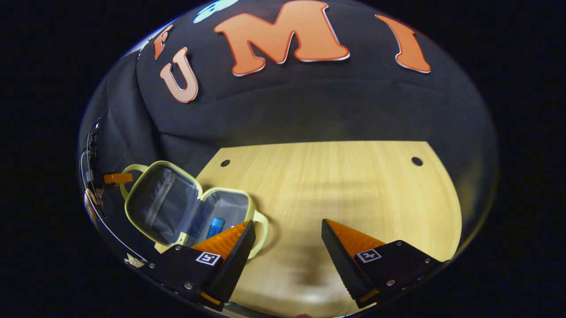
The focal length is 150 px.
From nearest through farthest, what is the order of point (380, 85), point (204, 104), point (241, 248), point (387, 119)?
point (241, 248)
point (380, 85)
point (387, 119)
point (204, 104)

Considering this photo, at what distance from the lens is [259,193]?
48.3cm

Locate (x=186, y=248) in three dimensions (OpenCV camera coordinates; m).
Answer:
(-0.071, 0.071, 0.066)

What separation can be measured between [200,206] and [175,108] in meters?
0.584

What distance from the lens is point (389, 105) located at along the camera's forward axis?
341mm

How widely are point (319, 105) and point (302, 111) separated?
65 mm

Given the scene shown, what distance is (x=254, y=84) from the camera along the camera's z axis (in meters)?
0.396

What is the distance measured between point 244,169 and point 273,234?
0.342m

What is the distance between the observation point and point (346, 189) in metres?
0.407

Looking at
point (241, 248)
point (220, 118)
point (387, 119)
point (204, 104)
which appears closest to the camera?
point (241, 248)

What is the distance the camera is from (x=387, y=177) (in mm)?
383

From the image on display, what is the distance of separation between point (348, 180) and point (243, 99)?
1.595 ft

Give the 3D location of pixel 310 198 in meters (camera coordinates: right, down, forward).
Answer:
(0.081, 0.126, 0.419)

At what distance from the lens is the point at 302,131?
551 millimetres

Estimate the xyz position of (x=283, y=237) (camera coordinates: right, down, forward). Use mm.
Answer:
(0, 234, 343)

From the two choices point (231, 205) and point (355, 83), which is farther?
point (231, 205)

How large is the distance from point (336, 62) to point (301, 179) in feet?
1.452

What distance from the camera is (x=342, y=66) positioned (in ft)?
0.940

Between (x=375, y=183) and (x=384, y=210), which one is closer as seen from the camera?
(x=384, y=210)

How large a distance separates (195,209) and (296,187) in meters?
0.341

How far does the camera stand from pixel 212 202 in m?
0.422

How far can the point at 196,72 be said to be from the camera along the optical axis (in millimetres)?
354

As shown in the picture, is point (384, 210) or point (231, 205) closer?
point (384, 210)
